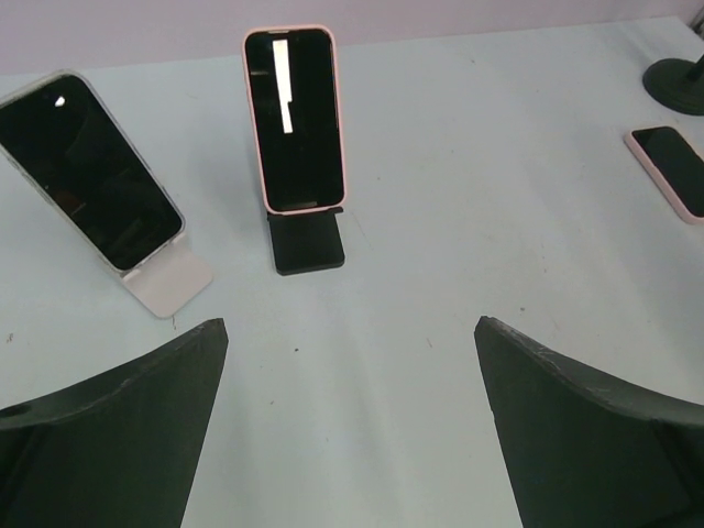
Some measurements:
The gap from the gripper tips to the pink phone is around 25.9 centimetres.
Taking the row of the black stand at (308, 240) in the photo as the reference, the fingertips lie below it.
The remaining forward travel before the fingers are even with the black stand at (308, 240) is 22.3 centimetres.
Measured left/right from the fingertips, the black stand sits 4.6 centimetres to the left.
